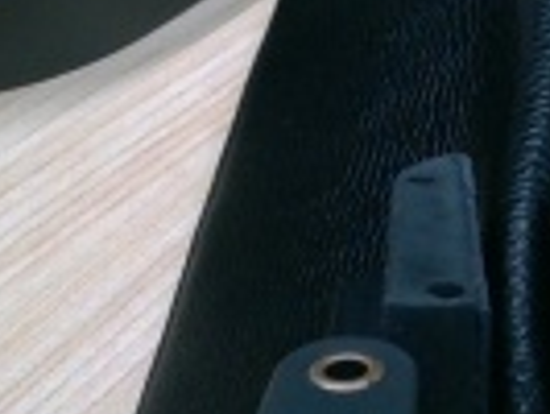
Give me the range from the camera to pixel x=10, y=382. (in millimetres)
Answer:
Depth: 191 mm.
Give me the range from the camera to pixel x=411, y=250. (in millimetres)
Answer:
Depth: 84 mm.
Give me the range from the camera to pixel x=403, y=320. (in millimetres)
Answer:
Depth: 76 mm.
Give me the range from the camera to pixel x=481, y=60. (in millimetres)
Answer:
Depth: 136 mm.
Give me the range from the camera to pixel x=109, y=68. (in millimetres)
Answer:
Depth: 255 mm.
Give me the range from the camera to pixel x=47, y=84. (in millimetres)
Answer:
Depth: 256 mm.
